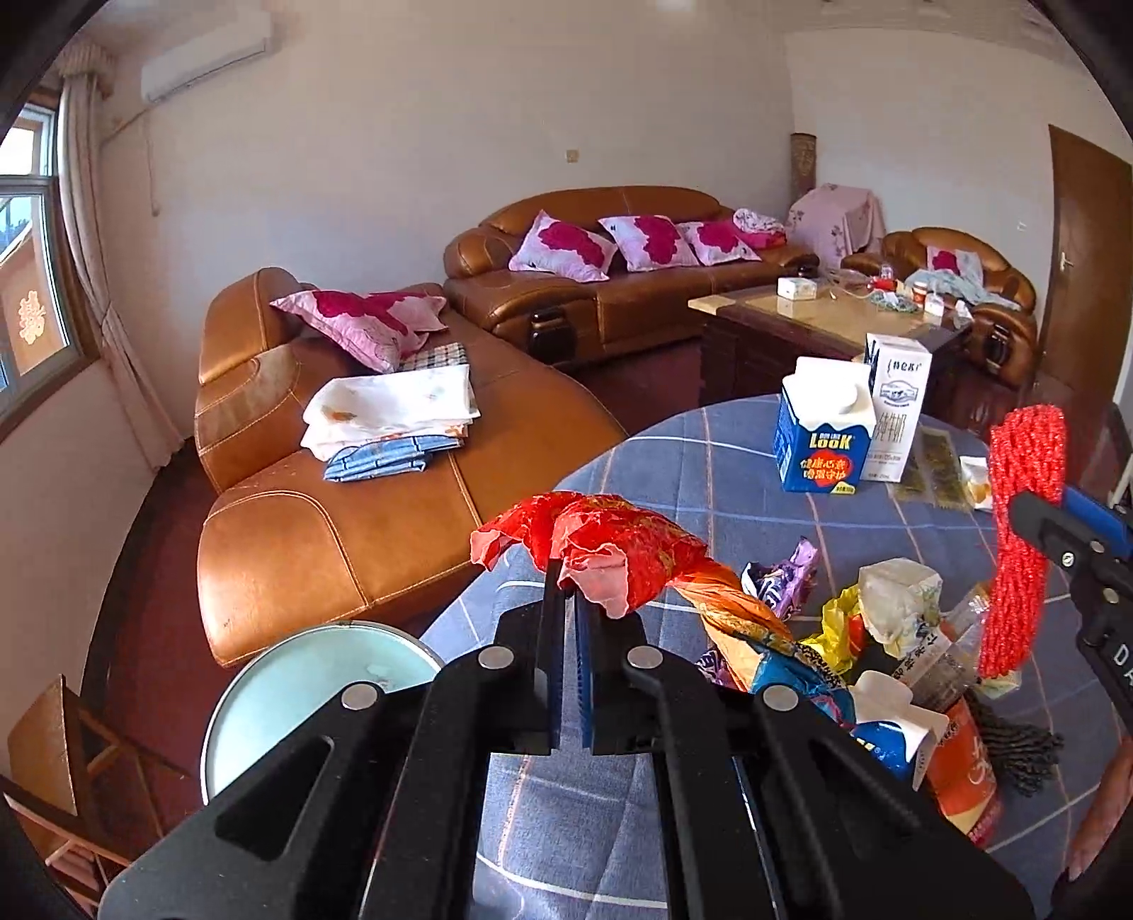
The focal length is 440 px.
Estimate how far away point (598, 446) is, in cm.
87.6
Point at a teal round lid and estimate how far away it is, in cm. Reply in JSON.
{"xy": [277, 691], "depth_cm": 25.8}
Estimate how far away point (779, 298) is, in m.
1.41
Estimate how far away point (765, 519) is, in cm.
31.8
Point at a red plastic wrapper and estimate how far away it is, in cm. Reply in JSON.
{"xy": [619, 550], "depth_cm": 10.7}
